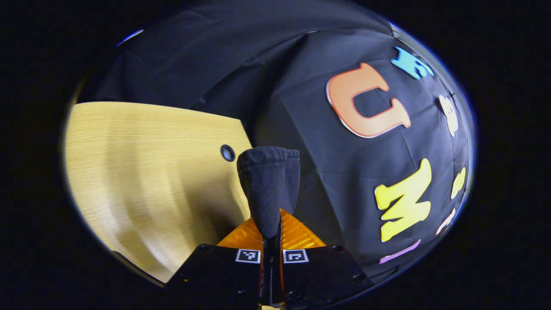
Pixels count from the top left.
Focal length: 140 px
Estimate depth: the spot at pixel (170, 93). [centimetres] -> 47.4 cm
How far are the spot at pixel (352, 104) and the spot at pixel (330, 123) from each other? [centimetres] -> 12.4 cm
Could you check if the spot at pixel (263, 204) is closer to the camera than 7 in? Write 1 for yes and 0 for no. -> 1
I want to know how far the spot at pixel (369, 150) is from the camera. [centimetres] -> 40.8 cm
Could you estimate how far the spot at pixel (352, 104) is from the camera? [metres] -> 0.418 m
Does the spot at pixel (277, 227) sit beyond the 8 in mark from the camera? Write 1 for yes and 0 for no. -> 0
